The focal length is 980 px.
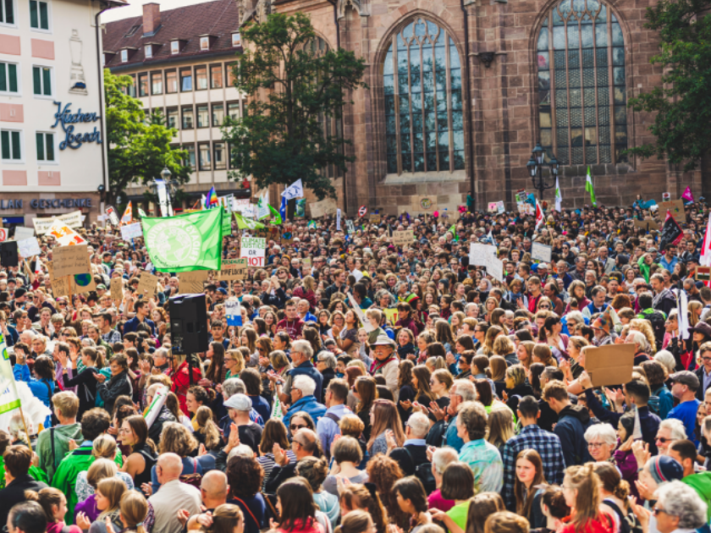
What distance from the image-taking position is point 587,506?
5444mm

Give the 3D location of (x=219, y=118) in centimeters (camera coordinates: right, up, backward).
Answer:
(-984, 1070, -7117)

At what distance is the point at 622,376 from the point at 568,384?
2.52 ft

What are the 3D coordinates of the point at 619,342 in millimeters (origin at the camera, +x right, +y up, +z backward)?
(2788, -801, -10347)

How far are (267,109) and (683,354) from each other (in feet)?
98.6

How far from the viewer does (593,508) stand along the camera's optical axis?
544cm

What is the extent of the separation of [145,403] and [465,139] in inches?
1188

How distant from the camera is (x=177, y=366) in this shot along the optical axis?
440 inches

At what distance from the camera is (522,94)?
37592 millimetres

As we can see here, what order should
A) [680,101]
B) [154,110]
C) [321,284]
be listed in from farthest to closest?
[154,110]
[680,101]
[321,284]

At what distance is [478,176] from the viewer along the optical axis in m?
38.3

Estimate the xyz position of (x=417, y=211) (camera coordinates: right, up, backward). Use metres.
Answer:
(2.52, 2.21, -39.63)

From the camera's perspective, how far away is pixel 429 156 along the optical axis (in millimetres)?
39783

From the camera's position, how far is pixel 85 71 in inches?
1784

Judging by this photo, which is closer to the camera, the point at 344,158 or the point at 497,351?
the point at 497,351

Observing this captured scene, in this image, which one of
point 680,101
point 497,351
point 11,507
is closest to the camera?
point 11,507

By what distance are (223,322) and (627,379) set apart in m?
6.12

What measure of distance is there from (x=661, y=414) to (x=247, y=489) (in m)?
3.78

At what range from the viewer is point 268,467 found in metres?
7.19

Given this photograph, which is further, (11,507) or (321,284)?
(321,284)

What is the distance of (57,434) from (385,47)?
3365cm

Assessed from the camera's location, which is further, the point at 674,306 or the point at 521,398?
the point at 674,306

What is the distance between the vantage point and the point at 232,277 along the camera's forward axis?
57.9 ft
